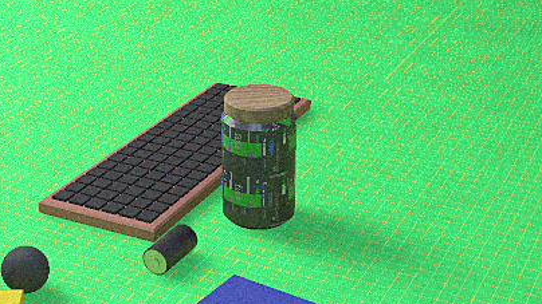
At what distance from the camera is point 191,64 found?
1.358 metres

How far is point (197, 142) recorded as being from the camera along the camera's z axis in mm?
1090

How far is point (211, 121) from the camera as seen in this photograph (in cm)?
114.3

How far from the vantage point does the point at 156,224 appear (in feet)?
3.056
